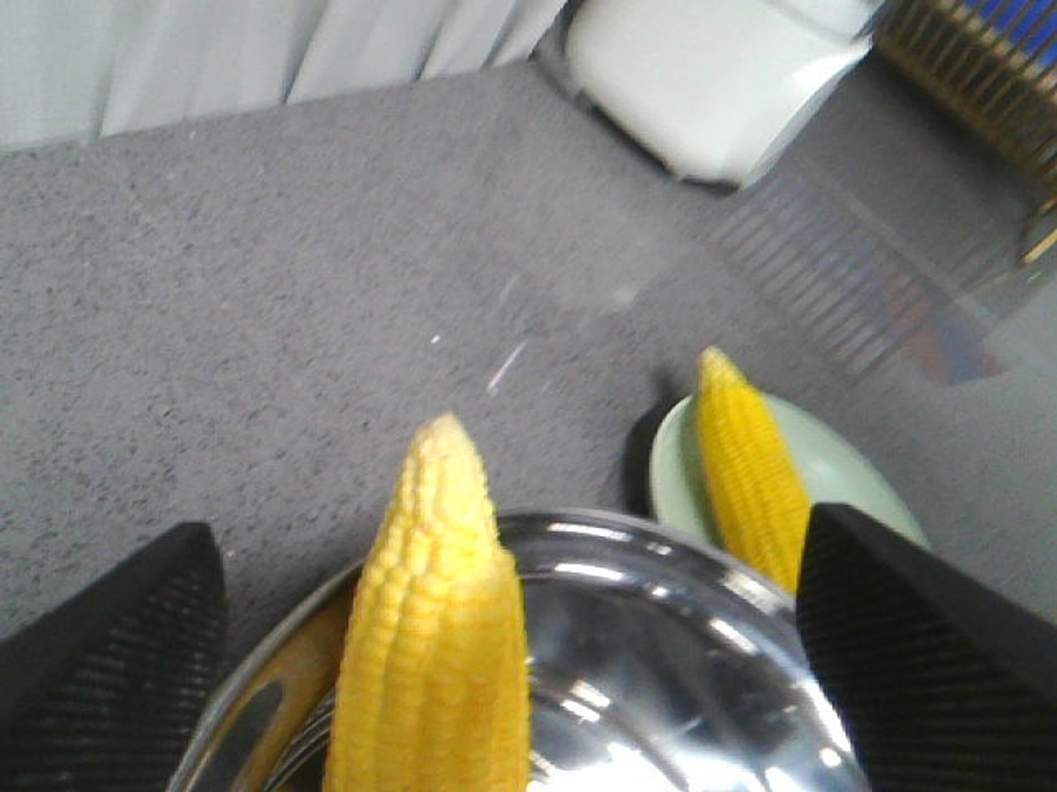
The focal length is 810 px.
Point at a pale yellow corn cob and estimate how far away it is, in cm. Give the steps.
Position in the image: (431, 708)
Edge pixels: (354, 603), (522, 603)
Span in pixels = 522 - 354 = 168 px
Physical span: about 3.7 cm
Depth = focal length * physical span / span in pixels = 810 * 3.7 / 168 = 17.8 cm
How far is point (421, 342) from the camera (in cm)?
44.7
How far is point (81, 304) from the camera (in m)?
0.363
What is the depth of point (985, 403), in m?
0.717
